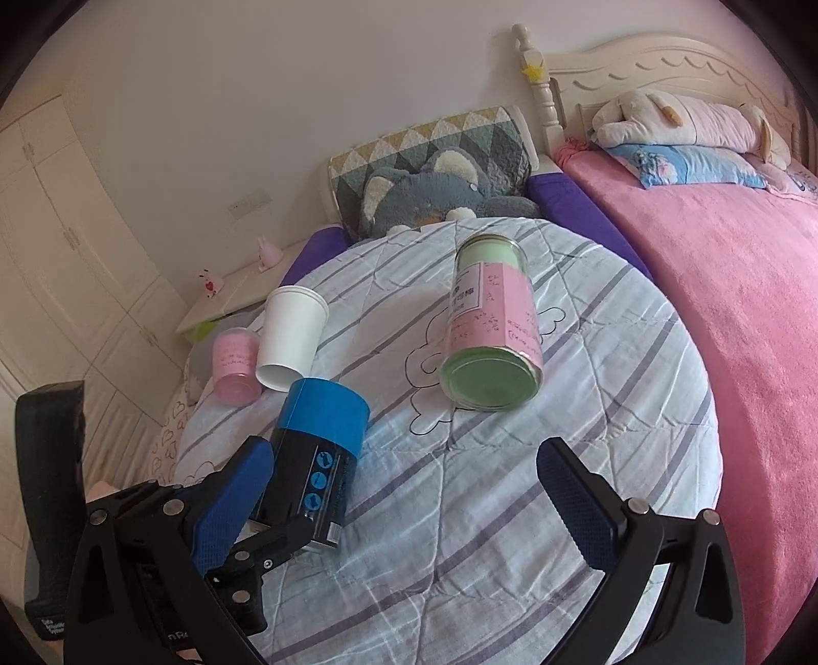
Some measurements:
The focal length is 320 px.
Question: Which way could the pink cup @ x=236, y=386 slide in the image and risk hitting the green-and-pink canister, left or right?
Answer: right

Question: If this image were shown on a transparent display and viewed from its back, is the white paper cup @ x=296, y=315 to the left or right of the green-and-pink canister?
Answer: right

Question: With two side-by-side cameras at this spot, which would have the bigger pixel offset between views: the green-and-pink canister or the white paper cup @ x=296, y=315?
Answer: the green-and-pink canister

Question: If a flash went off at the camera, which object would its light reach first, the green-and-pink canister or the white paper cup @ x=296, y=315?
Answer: the green-and-pink canister

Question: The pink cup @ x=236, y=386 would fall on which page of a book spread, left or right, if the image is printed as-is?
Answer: left

